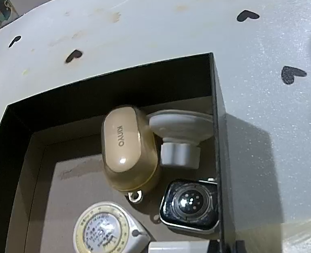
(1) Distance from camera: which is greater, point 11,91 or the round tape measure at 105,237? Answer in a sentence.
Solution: Seen from the camera, of point 11,91 and the round tape measure at 105,237 the further one is point 11,91.
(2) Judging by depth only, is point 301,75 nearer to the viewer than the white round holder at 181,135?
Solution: No.
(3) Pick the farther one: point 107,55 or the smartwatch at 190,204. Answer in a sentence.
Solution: Of point 107,55 and the smartwatch at 190,204, the camera is farther from point 107,55.
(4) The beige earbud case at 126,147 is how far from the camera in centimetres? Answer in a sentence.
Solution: In camera coordinates, the beige earbud case at 126,147 has a depth of 22.0 cm.
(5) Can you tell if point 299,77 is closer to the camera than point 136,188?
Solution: No.
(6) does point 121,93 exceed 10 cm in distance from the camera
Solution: Yes.
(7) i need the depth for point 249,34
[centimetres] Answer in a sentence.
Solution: In camera coordinates, point 249,34 has a depth of 31.6 cm.
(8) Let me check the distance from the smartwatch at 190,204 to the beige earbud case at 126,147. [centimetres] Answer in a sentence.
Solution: In the real scene, the smartwatch at 190,204 and the beige earbud case at 126,147 are separated by 6.1 cm, point to point.
